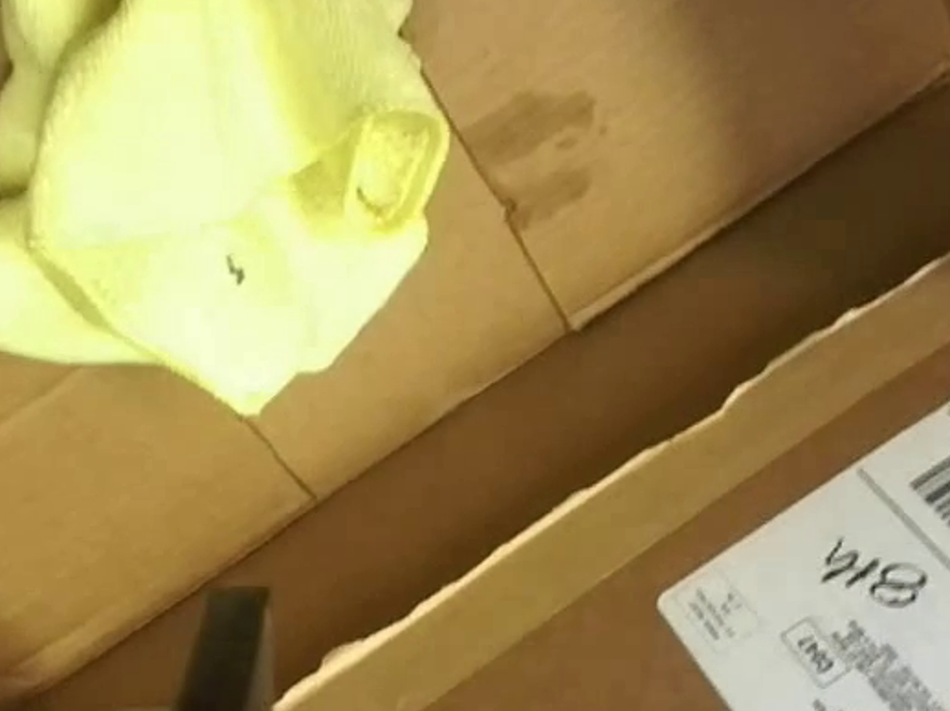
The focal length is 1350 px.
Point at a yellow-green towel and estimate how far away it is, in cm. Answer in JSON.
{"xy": [206, 120], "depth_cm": 37.9}
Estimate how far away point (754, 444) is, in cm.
43.8
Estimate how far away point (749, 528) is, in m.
0.421
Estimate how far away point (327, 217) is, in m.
0.418
